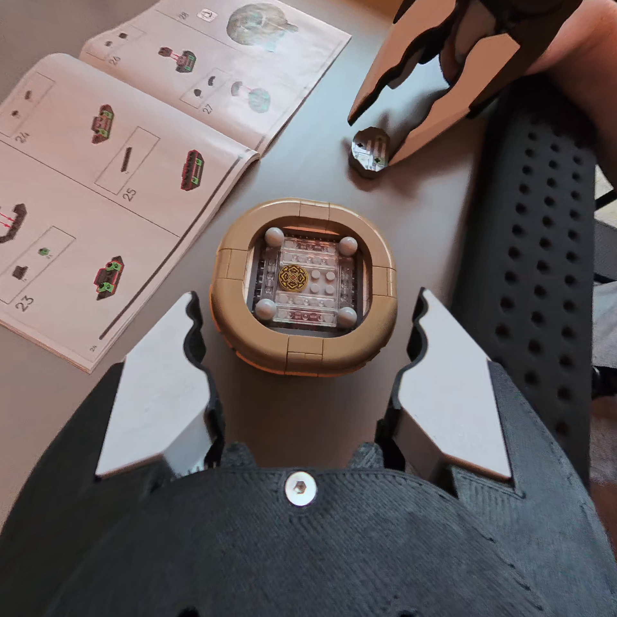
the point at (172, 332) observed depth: 3.8 in
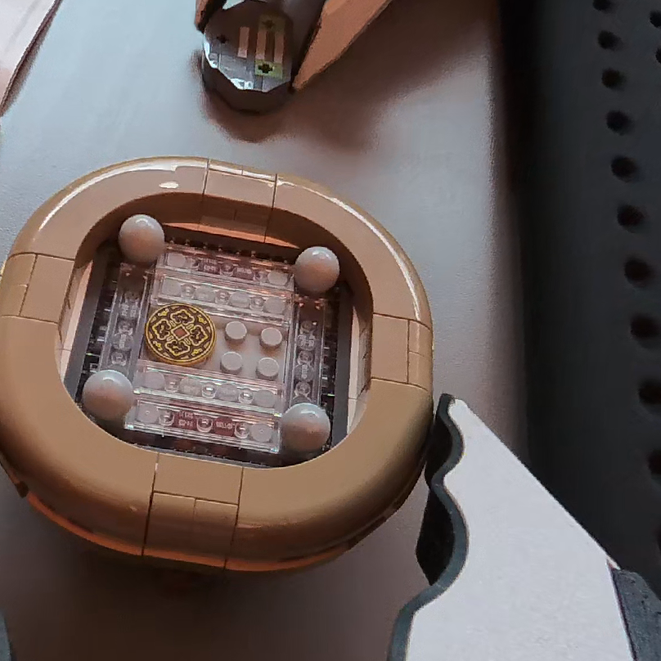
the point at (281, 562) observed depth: 4.7 in
